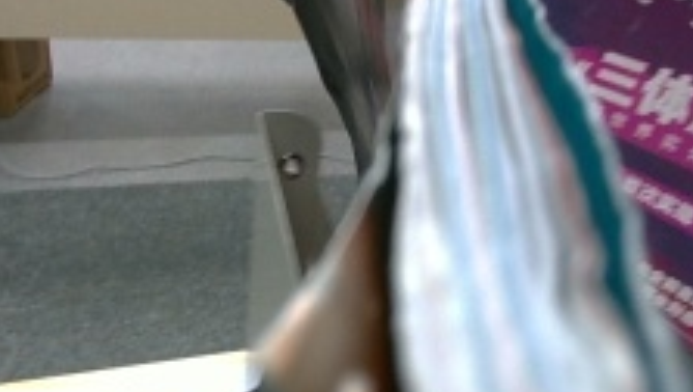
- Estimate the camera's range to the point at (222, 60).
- About 211 centimetres
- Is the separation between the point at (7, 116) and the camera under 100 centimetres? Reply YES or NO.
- NO
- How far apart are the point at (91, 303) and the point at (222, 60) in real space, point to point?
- About 106 centimetres
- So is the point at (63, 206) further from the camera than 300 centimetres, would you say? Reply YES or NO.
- NO
